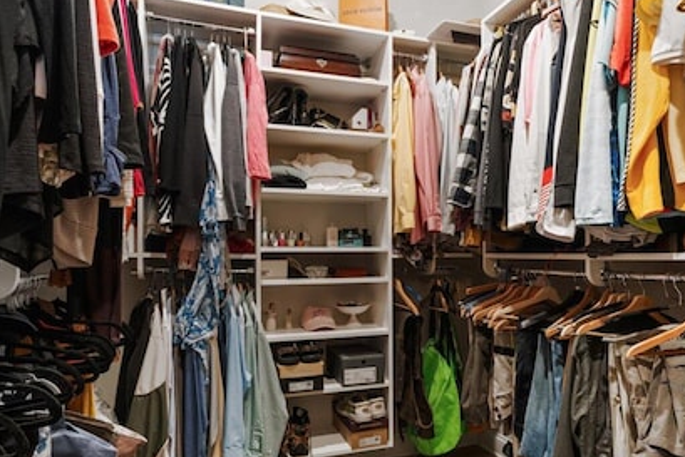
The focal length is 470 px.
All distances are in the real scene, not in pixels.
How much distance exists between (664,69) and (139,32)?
1700 mm

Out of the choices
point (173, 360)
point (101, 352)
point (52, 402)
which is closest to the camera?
point (52, 402)

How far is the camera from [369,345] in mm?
2373

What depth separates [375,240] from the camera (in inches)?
94.9

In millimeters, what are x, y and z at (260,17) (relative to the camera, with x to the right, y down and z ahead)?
(-358, -934, 2215)

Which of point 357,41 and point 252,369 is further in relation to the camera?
point 357,41

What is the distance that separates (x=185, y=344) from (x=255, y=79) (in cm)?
114

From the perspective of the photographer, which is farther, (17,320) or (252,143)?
(252,143)

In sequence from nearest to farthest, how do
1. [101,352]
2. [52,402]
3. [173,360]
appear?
1. [52,402]
2. [101,352]
3. [173,360]

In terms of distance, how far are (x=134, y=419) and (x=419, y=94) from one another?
1.90 m

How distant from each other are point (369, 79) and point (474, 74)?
0.58 m

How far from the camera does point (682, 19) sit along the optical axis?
1.12m

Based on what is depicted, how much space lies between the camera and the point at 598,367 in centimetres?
135

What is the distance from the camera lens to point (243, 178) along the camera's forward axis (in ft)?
6.30

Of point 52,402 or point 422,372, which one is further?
point 422,372

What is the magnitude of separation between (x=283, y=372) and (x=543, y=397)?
1.13 m

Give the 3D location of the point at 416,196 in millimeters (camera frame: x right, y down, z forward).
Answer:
(362, -147, 2260)

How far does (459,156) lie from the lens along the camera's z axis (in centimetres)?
197

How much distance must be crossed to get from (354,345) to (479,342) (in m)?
0.66

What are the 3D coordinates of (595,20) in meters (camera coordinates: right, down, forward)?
(0.77, -0.62, 1.42)

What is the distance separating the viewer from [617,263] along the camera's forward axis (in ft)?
5.81

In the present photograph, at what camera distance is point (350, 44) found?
8.18 feet

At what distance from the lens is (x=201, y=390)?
1.87m
